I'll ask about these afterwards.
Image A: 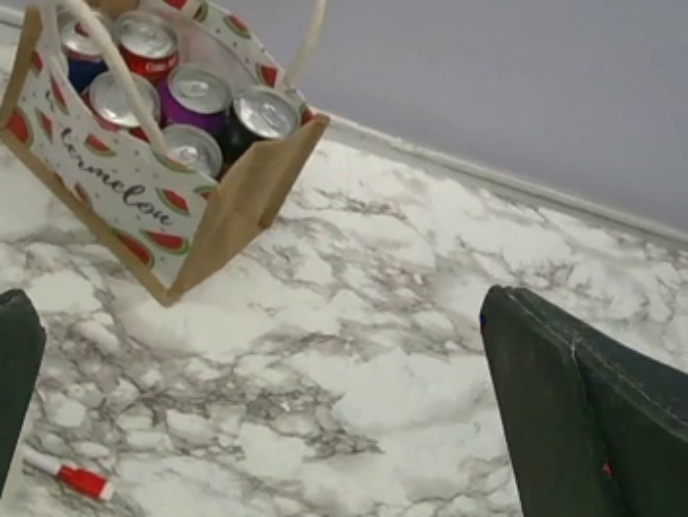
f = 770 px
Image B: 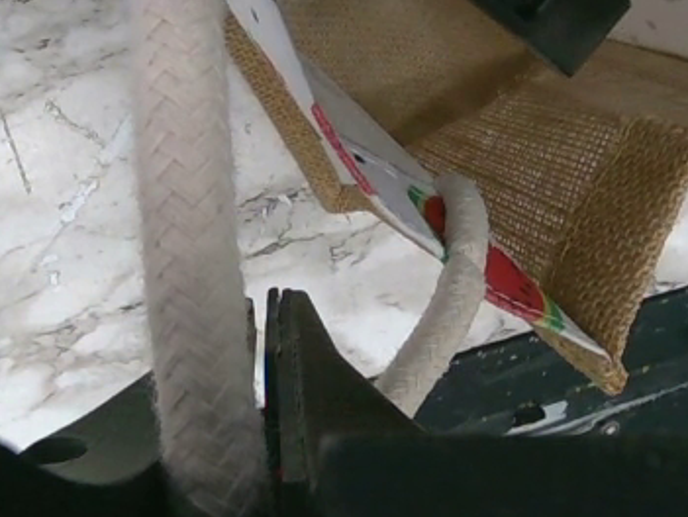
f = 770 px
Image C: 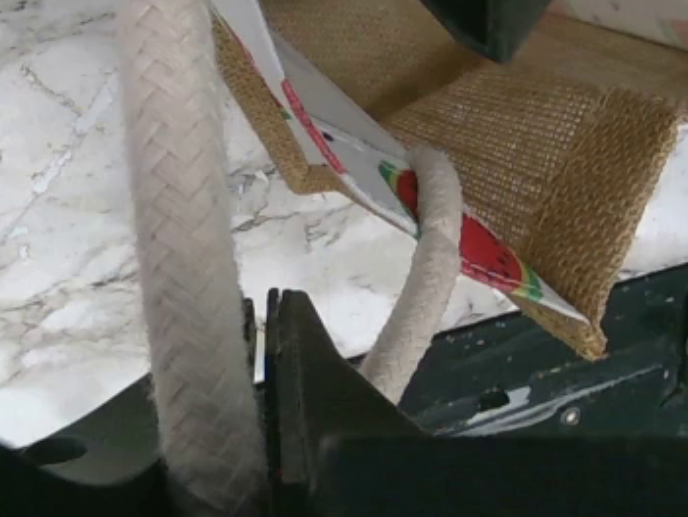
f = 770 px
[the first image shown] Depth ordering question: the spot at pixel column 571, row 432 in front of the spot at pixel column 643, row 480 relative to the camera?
no
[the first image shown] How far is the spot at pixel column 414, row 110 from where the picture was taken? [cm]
83.3
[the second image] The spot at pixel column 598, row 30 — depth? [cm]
15.6
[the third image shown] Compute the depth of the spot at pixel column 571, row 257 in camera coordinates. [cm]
19.2
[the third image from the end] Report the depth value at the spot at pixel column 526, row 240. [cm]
86.4
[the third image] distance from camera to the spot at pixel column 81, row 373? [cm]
30.7
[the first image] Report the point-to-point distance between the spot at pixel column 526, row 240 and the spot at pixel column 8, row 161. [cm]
54.1
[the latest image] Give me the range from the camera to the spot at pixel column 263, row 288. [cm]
32.9
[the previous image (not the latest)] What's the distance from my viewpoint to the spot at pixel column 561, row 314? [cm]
18.6
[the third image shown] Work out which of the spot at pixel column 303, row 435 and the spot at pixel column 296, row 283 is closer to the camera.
spot at pixel column 303, row 435
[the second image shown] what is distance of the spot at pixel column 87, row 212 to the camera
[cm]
28.1
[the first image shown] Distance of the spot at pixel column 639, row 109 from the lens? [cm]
83.1
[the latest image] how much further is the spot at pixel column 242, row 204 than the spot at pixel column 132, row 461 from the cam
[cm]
23.7
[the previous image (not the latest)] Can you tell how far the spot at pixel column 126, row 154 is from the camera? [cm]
27.8
